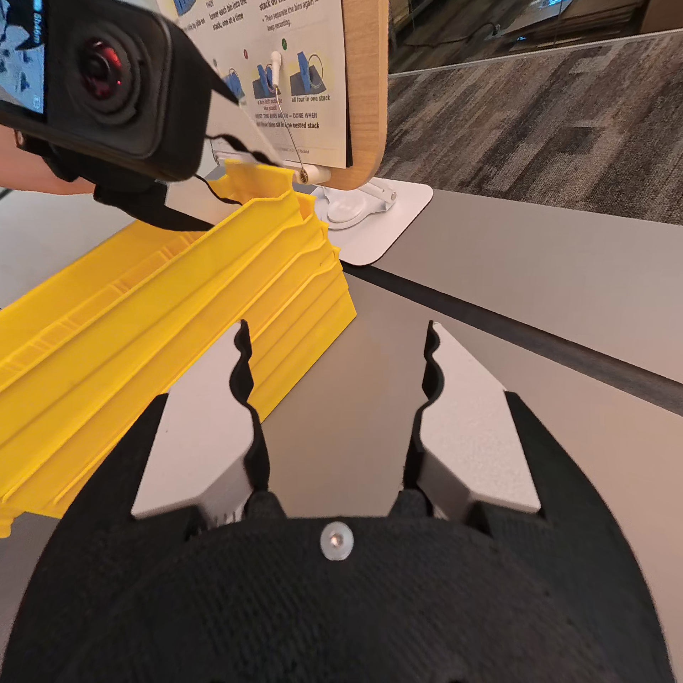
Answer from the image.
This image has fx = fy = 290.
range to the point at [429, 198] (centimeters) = 40.2
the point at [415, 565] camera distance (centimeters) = 4.7
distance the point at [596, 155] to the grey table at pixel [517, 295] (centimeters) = 155.3
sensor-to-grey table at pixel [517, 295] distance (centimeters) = 28.6
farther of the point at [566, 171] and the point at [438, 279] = point at [566, 171]
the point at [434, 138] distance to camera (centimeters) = 178.7
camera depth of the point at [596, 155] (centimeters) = 125.5
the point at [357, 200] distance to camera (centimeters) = 44.4
